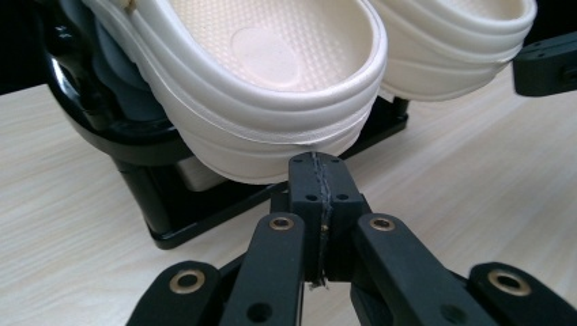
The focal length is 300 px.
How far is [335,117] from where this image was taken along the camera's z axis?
4.07 inches

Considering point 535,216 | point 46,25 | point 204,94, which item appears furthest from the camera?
point 535,216

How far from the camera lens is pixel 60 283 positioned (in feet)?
0.66

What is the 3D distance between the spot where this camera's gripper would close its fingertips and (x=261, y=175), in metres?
0.03

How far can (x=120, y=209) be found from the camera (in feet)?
0.80

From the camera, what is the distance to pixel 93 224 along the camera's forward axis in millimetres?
235

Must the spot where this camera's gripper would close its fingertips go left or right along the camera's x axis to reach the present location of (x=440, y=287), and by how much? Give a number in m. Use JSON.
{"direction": "right", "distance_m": 0.023}

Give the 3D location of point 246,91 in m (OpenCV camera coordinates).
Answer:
(-0.013, -0.022, 0.090)

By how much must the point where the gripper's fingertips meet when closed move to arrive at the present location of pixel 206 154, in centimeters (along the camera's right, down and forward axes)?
(-3.8, 0.1, 1.3)

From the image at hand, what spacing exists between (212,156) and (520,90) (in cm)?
16.4

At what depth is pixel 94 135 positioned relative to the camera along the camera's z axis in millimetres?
147

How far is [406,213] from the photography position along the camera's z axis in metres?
0.24

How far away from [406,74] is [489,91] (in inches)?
11.14

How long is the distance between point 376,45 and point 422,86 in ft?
0.20

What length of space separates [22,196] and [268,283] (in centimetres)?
30.7

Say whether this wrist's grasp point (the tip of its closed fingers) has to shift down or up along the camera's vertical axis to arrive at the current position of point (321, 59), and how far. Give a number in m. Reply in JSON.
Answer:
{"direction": "up", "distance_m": 0.048}

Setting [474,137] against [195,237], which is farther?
[474,137]

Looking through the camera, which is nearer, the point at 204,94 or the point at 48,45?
the point at 204,94

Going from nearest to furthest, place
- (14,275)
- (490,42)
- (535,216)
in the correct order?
(490,42) < (14,275) < (535,216)

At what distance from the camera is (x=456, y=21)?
0.434 feet

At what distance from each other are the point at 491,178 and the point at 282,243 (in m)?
0.27

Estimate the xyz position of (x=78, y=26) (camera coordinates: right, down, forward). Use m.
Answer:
(-0.088, -0.058, 0.123)

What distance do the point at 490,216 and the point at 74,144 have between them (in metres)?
0.40

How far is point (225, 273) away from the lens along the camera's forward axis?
63 mm

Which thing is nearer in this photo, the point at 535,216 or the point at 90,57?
the point at 90,57

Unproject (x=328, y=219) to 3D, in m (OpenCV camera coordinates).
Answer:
(0.011, 0.015, 0.079)

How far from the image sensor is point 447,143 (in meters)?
0.30
